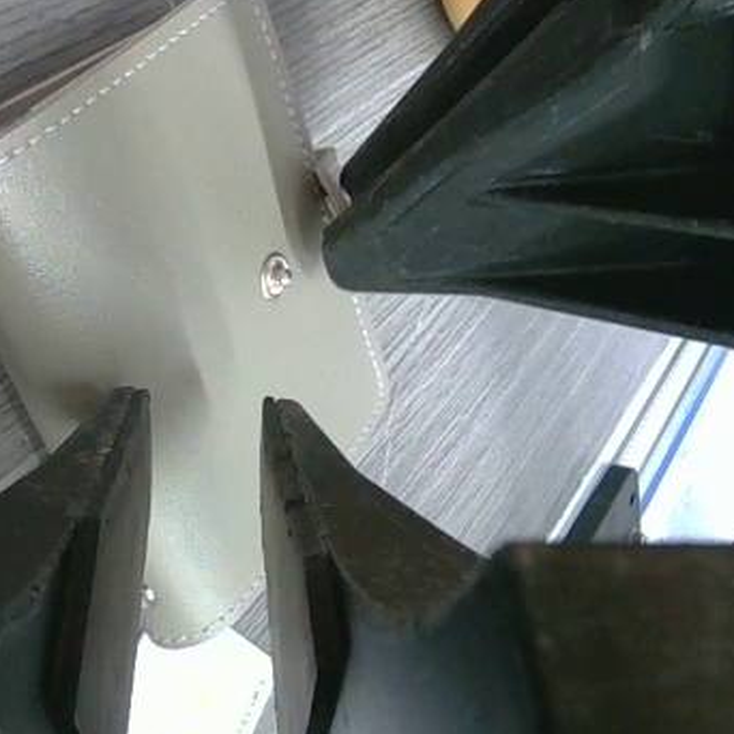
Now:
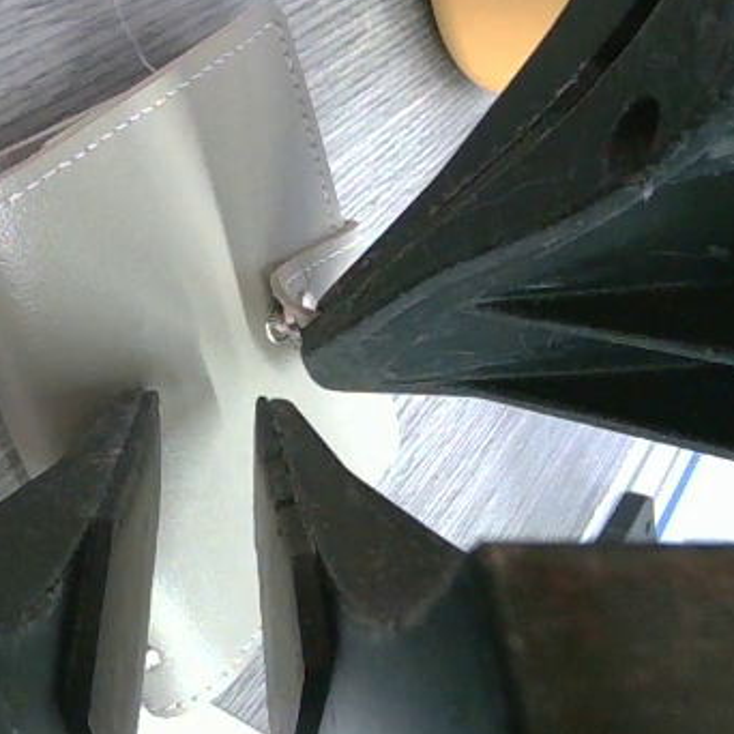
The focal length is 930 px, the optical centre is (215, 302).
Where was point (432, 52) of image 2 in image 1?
[433, 20]
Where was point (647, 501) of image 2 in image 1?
[632, 473]
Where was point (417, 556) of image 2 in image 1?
on the gripper
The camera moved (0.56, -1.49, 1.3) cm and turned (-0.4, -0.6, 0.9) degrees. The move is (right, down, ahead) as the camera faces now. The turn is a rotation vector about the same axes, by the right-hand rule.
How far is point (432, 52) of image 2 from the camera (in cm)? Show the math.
Same point in image 1: (433, 20)
Lens distortion: small
With the camera's turn undone = (433, 20) rotated by (0.4, 0.6, -0.9) degrees = (439, 9)
Shift in y = 9 - 52 = -43 px
Pixels from centre = 9 - 302 = -293 px
Depth = (focal length * move down - pixels from centre * move ahead) / shift = (930 * (-1.49) - (-293) * 1.3) / (-43) = (-1385.7 - (-380.9)) / (-43) = -1004.8 / (-43) = 23.4 cm
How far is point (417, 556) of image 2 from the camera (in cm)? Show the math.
Same point in image 1: it moves with the camera, so can't triangulate
Depth by eye ≈ 8.0 cm
